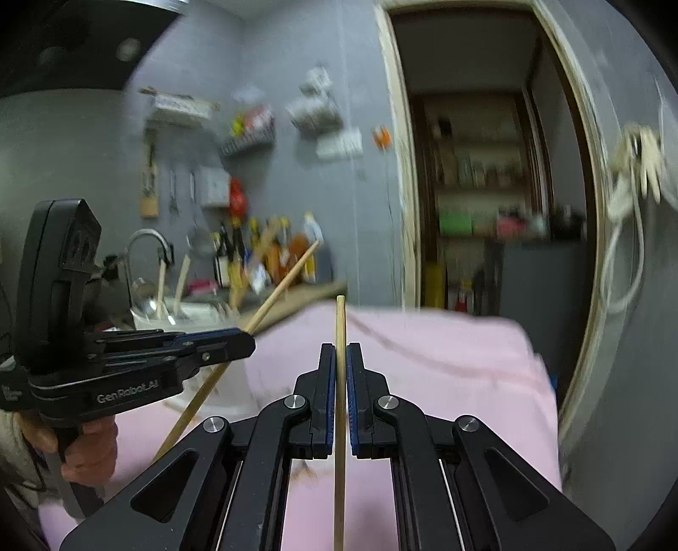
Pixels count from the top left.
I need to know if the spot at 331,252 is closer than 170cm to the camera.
yes
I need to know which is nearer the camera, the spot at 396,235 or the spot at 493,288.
the spot at 396,235
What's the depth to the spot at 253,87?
96.9cm
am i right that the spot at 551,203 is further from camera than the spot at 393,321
yes
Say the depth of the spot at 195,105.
71.5cm
